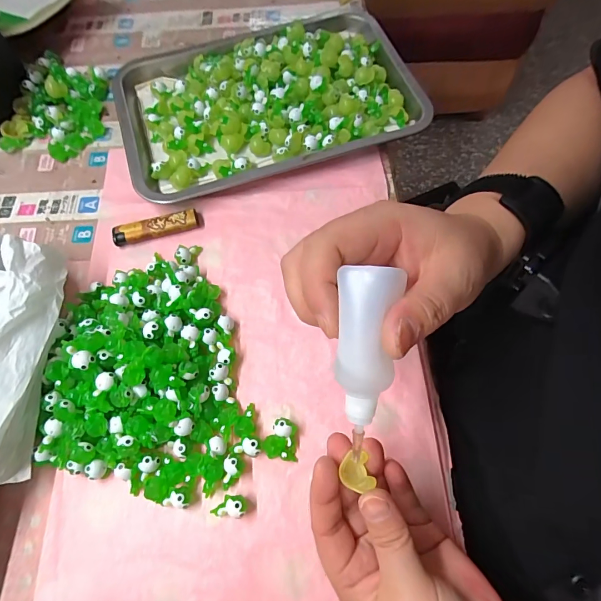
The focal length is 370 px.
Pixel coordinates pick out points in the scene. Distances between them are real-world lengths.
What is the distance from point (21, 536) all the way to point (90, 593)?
69 mm

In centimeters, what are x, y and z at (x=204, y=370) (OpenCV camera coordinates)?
(-7.8, 5.7, 29.6)

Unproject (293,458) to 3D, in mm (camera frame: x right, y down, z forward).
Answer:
(-6, 120, 273)

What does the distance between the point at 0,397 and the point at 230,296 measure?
18.3cm

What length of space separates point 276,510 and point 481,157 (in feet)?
4.593

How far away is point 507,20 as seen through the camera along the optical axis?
101.6cm

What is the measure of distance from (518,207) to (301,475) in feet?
0.768

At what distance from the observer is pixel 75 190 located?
393mm

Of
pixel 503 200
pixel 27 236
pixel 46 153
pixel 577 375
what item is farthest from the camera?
pixel 46 153

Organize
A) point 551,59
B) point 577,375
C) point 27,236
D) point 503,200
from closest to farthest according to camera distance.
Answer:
point 503,200 → point 577,375 → point 27,236 → point 551,59

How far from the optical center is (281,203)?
38.1 cm

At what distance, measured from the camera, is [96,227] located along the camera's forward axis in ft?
1.217

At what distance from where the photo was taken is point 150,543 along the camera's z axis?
250 mm

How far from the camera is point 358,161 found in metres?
0.401

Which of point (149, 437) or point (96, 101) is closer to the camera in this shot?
point (149, 437)

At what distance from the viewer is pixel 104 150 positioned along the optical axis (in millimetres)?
418

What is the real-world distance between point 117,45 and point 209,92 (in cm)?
16.3

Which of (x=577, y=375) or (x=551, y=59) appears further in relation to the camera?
(x=551, y=59)

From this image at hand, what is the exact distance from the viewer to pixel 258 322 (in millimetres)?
325

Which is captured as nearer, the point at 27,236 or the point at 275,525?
the point at 275,525

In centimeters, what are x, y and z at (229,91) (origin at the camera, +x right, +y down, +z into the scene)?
(-7.7, -22.3, 42.1)

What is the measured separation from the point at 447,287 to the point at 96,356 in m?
0.248

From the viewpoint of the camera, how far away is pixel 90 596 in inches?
9.26
